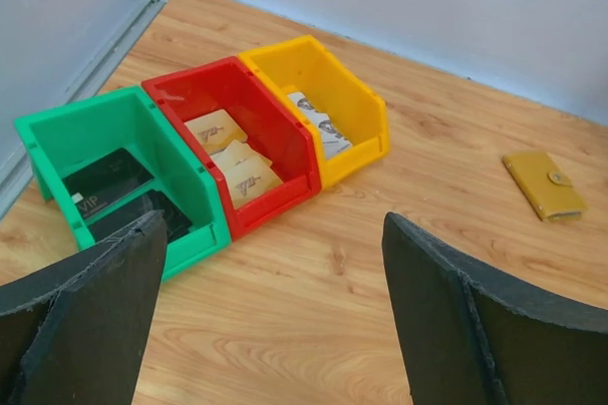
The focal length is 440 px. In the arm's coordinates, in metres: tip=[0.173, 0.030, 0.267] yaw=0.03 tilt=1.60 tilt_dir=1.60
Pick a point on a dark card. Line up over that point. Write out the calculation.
Dark card: at (105, 179)
Going straight down, the gripper lands at: (200, 398)
Gap right in the image: about -0.120 m
Gap up in the image: about 0.194 m
Image right, in the arm's axes = (cos(yaw), sin(yaw)) = (cos(0.03), sin(0.03)) = (1.000, 0.030)
Image up, in the arm's axes = (-sin(yaw), cos(yaw)) = (-0.030, 1.000)
Move = gap right * image right + gap up * image up = -0.120 * (1.000, 0.030) + 0.194 * (-0.030, 1.000) = (-0.126, 0.190) m
Target = tip + move = (0.173, 0.030) + (-0.126, 0.190) = (0.047, 0.220) m
Length of the move = sqrt((-0.126)^2 + 0.190^2) = 0.228 m
Lined up before the move (within 0.02 m)? 0.228 >= 0.02, so no
